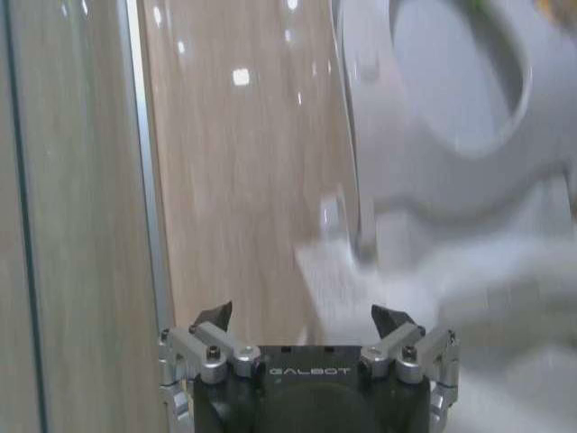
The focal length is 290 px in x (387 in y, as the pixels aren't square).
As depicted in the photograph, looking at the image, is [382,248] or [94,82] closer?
[382,248]

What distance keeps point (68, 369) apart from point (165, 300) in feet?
0.811

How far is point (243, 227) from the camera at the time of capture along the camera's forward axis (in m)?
0.760

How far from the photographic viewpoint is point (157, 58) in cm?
76.3

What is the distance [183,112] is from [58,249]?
0.395 m

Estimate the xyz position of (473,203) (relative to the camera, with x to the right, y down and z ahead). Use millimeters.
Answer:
(291, -18, 461)

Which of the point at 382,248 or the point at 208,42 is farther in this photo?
the point at 208,42

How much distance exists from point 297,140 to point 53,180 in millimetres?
617

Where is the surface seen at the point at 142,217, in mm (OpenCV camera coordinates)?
(-370, -1, 724)

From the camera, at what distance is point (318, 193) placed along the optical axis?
781 mm

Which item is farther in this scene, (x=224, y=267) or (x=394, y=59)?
(x=224, y=267)

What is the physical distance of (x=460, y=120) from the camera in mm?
519

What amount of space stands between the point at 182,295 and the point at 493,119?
2.373ft

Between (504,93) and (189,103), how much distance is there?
0.695 metres

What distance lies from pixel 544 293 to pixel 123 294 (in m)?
0.829

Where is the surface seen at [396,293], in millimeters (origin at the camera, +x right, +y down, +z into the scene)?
(157, 85, 435)

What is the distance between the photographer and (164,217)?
742mm

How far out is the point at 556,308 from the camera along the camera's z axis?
1.390ft

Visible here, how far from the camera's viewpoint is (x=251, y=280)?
752 mm

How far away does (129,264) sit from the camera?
0.708 metres

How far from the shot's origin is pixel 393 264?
453mm
